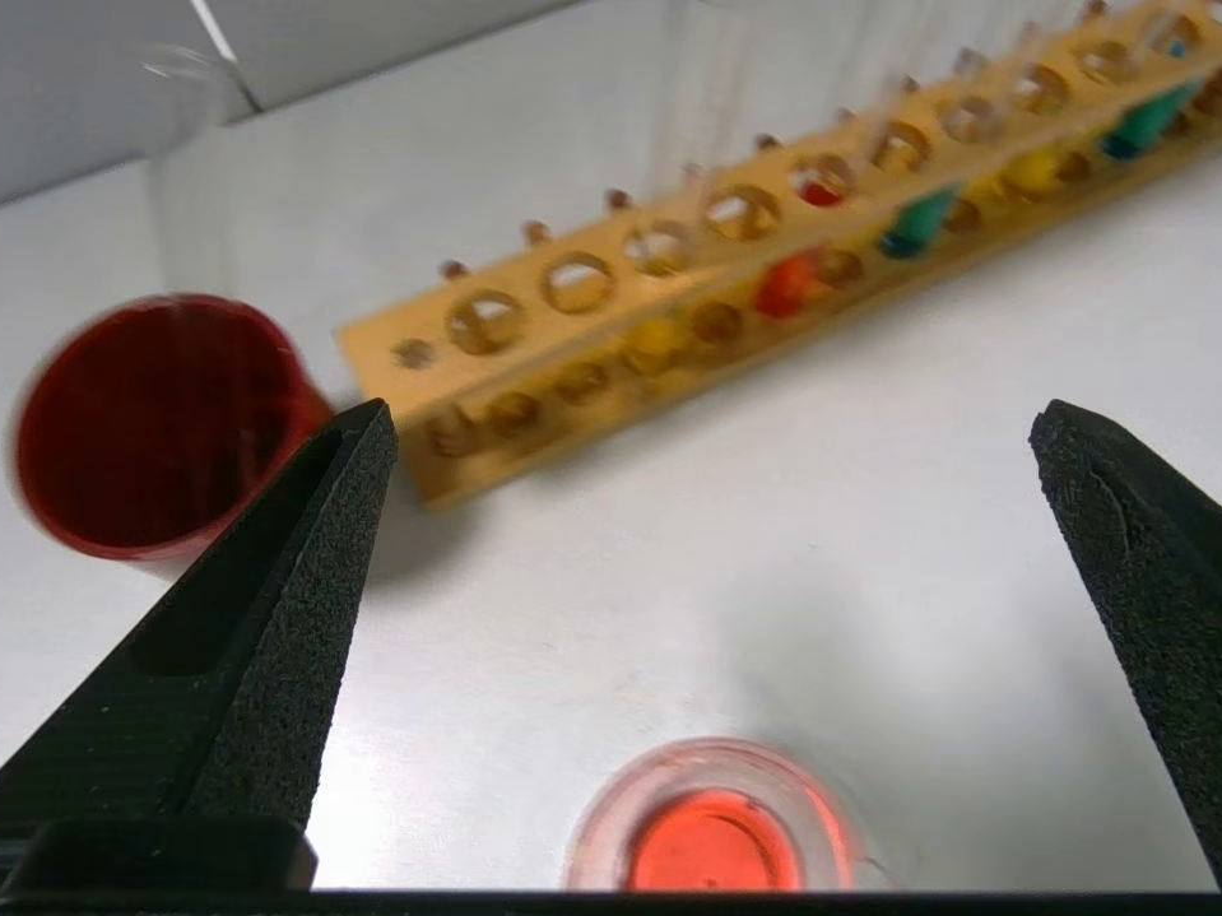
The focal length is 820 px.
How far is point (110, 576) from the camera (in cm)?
30.2
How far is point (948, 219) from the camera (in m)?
0.35
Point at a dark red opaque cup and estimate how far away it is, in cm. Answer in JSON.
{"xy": [159, 427], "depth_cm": 27.5}
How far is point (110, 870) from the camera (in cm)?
5.7
